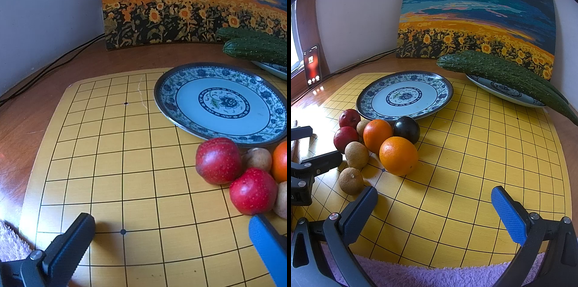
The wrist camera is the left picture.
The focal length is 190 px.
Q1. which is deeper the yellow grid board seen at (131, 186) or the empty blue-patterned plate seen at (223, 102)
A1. It would be the empty blue-patterned plate.

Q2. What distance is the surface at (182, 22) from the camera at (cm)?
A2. Depth: 31.6 cm.

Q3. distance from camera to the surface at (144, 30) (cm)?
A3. That's 32.6 cm.

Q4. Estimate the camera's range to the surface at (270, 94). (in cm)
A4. The surface at (270, 94) sits about 17.6 cm away.

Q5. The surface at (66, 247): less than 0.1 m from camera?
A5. Yes.

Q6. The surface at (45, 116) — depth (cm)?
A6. That's 21.7 cm.

